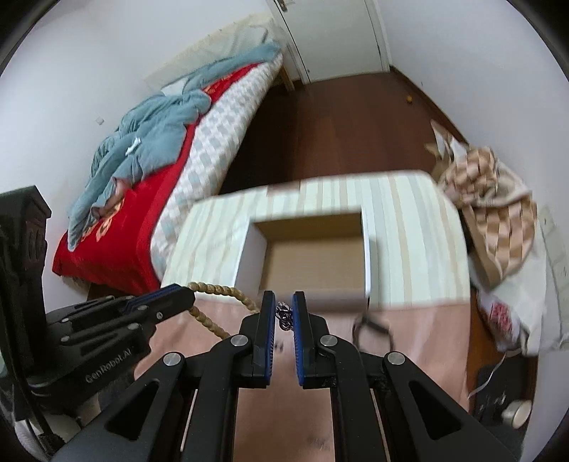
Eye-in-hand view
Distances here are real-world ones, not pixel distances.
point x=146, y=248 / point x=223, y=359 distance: 51.4 cm.
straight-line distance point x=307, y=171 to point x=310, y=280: 90.3 cm.
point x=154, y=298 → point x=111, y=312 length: 2.9 cm.
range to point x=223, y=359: 6.6 cm.
